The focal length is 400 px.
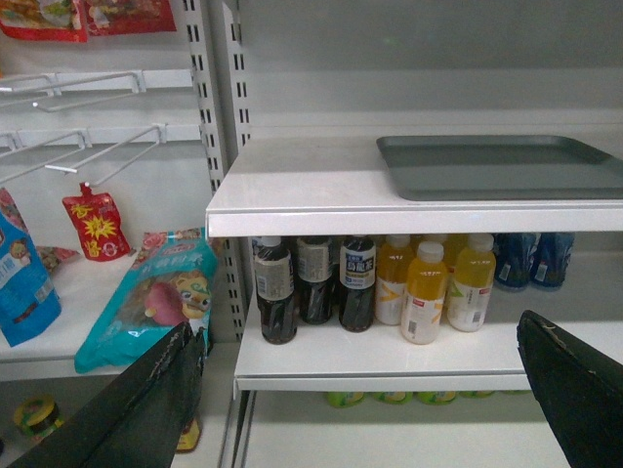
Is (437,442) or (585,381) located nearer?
(585,381)

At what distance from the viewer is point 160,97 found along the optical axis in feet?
2.47

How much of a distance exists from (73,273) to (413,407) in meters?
0.78

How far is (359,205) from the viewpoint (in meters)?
0.50

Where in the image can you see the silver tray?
[502, 165]

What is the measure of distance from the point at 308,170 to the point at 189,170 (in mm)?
326

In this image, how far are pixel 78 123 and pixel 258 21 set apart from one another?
0.39 metres

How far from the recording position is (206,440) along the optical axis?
81.1 cm

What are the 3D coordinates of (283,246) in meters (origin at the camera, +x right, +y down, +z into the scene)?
(-0.046, 0.020, 0.640)

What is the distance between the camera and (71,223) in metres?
0.86

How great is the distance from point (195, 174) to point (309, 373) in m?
0.47

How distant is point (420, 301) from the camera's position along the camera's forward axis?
638 millimetres

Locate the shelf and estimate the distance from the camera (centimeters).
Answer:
(311, 199), 52.2 centimeters

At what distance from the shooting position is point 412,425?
82.0 centimetres

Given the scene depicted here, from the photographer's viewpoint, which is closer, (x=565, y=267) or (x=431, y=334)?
(x=431, y=334)

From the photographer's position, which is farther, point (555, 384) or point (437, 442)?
point (437, 442)

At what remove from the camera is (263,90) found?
2.470 ft

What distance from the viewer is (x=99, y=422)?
67 mm

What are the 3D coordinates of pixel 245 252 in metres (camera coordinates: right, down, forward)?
(-0.151, 0.042, 0.905)
